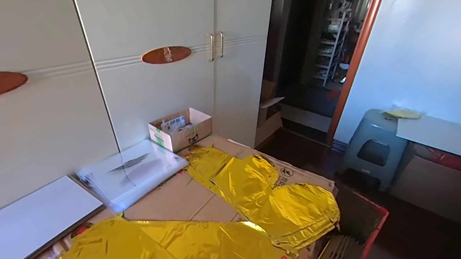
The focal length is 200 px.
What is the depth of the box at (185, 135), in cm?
71.3
